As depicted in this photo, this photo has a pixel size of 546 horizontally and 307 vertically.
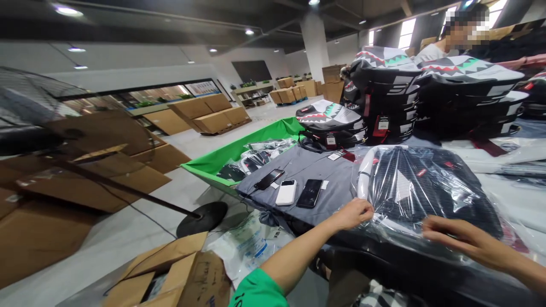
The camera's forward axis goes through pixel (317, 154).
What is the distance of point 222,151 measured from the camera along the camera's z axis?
1.790 metres

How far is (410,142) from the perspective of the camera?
81.4 centimetres

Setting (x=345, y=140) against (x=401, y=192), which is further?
(x=345, y=140)

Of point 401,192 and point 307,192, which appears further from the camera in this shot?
point 307,192

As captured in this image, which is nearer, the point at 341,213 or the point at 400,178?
the point at 341,213

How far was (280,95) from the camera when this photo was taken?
5770 mm

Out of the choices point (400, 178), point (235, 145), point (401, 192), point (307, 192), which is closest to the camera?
point (401, 192)

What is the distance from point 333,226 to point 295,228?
1.325 ft

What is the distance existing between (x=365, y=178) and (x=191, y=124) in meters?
6.145

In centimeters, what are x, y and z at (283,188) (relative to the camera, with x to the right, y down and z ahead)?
(-15.6, 20.8, 61.4)

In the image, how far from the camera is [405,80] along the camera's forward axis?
2.034 ft

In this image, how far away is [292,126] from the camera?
260.0 cm

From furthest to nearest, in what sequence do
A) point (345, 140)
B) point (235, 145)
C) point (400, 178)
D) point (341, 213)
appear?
point (235, 145)
point (345, 140)
point (400, 178)
point (341, 213)

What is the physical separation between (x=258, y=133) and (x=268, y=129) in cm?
23.4

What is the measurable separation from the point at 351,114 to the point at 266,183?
752 mm

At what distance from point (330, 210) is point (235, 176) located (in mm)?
1392

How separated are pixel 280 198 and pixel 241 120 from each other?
16.106 feet

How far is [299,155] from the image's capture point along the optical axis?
0.855 meters

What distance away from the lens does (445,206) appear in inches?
13.95

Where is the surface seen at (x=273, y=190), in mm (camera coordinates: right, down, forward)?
(-210, 226, 633)

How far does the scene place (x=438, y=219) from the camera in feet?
0.776

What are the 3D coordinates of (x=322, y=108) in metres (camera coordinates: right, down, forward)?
(0.035, -0.457, 1.002)

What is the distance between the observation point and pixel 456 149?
0.689 metres
